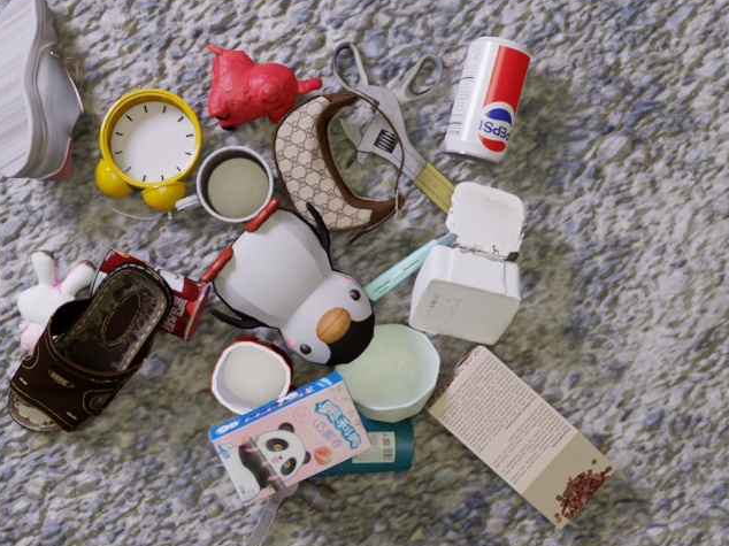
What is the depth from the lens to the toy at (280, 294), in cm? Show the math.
Edge pixels: (237, 238), (363, 352)
Real span across the view ≈ 18.7 cm
Span in pixels = √((363 - 237)² + (352 - 238)²) = 170 px
Focal length ≈ 1060 px
Depth = focal length · real span / span in pixels = 1060 · 18.7 / 170 = 116.6 cm
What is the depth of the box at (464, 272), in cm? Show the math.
Edge pixels: (495, 188), (456, 338)
Real span across the view ≈ 17.2 cm
Span in pixels = √((495 - 456)² + (338 - 188)²) = 155 px
Depth = focal length · real span / span in pixels = 1060 · 17.2 / 155 = 117.6 cm
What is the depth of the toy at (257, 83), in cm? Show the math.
Edge pixels: (210, 86), (321, 86)
Real span across the view ≈ 12.5 cm
Span in pixels = 321 - 210 = 111 px
Depth = focal length · real span / span in pixels = 1060 · 12.5 / 111 = 119.4 cm
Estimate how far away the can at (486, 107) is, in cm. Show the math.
Edge pixels: (501, 38), (471, 159)
Real span across the view ≈ 14.0 cm
Span in pixels = √((501 - 471)² + (159 - 38)²) = 125 px
Depth = focal length · real span / span in pixels = 1060 · 14.0 / 125 = 118.7 cm
